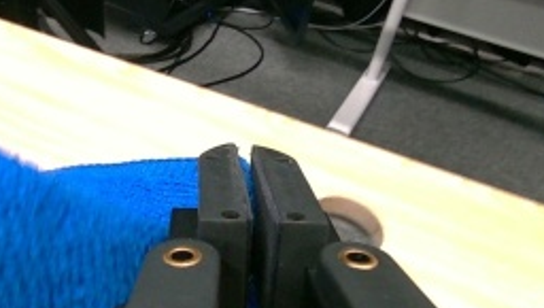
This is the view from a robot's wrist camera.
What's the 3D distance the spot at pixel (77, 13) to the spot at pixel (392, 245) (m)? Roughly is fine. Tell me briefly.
Roughly 1.4m.
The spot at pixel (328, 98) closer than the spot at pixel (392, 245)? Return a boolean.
False
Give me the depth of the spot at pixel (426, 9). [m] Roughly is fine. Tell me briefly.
I'd say 1.5m.
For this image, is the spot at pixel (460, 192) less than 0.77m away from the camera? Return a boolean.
True
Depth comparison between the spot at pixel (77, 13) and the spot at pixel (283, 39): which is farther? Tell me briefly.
That's the spot at pixel (283, 39).
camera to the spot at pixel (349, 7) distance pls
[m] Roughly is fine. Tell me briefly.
1.9m or so.
